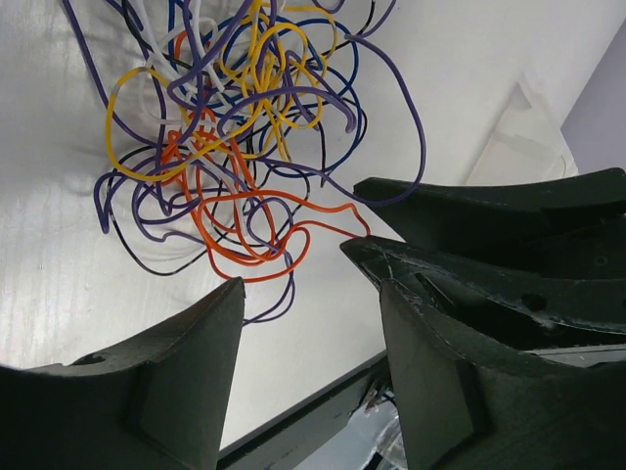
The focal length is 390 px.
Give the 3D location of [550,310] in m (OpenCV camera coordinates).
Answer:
(0.087, 0.026, 0.141)

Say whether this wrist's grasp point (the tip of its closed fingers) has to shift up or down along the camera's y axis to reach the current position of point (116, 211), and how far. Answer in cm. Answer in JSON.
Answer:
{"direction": "up", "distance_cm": 3.0}

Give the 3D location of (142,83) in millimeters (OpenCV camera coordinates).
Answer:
(-63, -57, 139)

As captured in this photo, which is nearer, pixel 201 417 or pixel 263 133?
pixel 201 417

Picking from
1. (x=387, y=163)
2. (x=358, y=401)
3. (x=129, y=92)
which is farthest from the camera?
(x=358, y=401)

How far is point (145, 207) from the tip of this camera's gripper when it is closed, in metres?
0.082

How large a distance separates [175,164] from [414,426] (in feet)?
0.423

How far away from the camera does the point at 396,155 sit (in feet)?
1.024

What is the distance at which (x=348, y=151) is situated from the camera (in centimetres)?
23.7

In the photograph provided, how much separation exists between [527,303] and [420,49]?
19.2 centimetres

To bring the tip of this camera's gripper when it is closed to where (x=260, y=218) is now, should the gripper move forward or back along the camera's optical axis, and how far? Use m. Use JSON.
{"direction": "forward", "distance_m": 0.079}

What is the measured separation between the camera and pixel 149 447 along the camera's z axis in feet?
0.223

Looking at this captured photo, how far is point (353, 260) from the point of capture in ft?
0.557

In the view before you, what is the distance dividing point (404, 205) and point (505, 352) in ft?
0.386

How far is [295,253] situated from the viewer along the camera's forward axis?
0.276m

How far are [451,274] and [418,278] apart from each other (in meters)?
0.015

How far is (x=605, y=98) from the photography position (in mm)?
723

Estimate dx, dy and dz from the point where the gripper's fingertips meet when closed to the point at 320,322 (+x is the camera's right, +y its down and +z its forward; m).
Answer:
(0.006, 0.062, 0.223)

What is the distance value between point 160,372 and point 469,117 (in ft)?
1.281

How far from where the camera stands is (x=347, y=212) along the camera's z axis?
30.2cm

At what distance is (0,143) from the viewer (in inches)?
4.71

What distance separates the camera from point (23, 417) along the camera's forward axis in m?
0.043

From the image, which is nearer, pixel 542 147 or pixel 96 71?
pixel 96 71

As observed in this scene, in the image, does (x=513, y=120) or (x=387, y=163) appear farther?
(x=513, y=120)

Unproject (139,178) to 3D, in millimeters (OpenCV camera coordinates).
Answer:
(-68, -24, 147)

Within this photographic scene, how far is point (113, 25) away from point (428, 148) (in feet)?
0.925

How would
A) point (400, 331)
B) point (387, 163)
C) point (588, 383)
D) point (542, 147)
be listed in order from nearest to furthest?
point (588, 383) < point (400, 331) < point (387, 163) < point (542, 147)
